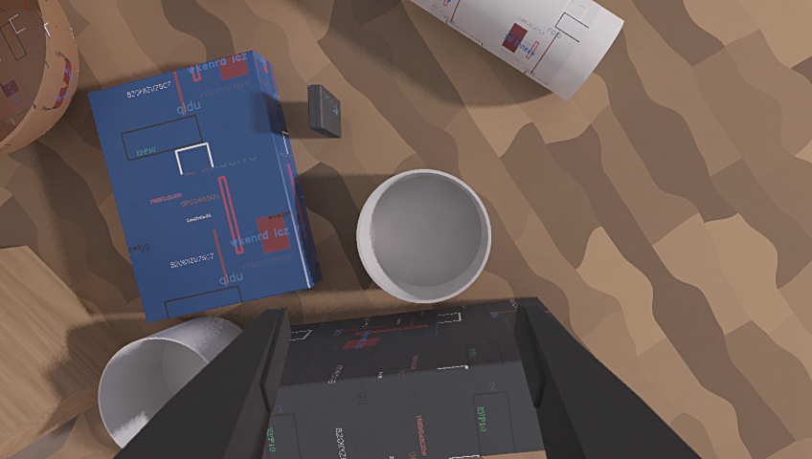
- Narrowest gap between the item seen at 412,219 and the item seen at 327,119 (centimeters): 4.5
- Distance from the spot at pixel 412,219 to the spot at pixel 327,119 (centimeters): 8.4
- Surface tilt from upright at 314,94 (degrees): 90
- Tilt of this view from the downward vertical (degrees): 6
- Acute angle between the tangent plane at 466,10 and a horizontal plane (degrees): 49
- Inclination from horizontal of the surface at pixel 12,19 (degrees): 0
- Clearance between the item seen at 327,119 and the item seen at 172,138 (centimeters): 2.7
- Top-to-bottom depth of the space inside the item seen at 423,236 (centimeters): 3.8
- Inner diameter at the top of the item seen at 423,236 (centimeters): 7.5
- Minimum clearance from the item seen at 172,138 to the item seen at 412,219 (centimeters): 3.8
